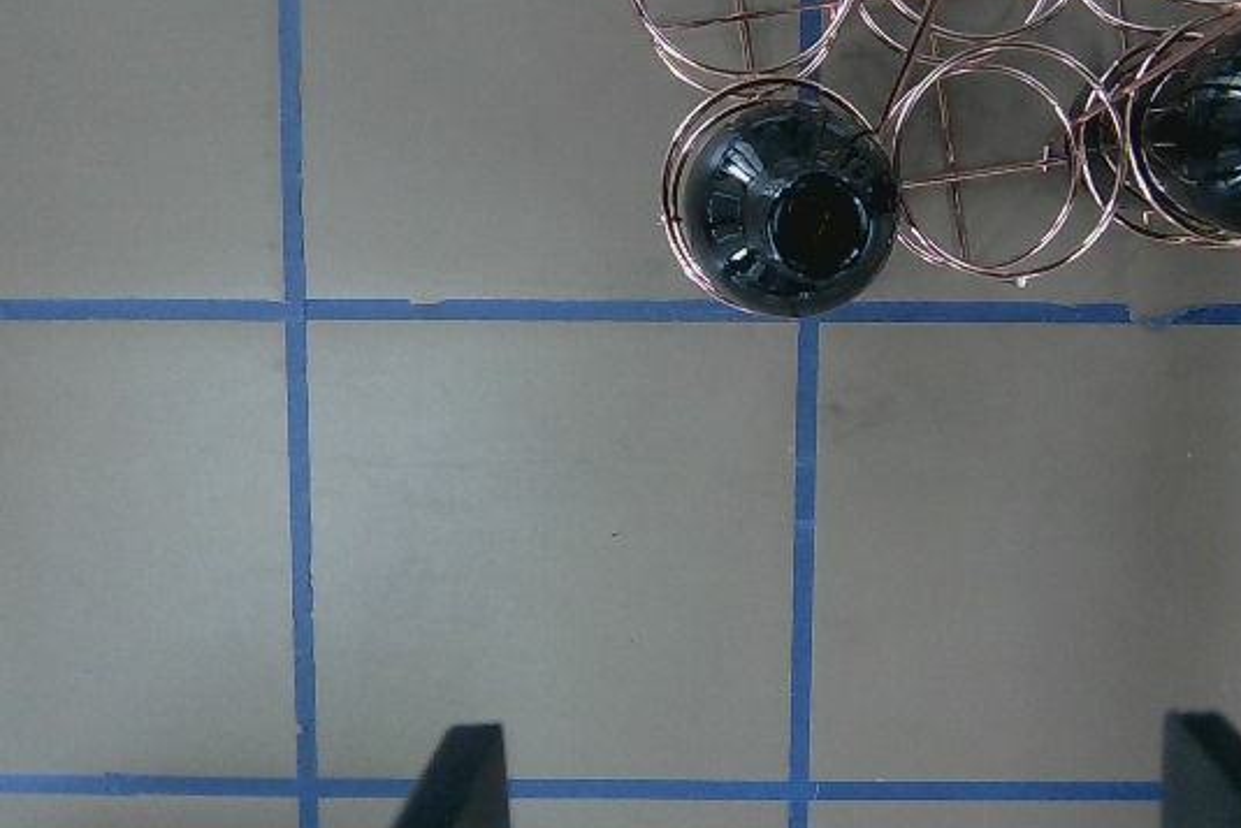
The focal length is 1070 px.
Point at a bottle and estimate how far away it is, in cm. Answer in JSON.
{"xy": [792, 189], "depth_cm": 25.2}
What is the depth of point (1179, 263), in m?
0.506
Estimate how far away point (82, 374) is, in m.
0.510
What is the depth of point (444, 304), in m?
0.507
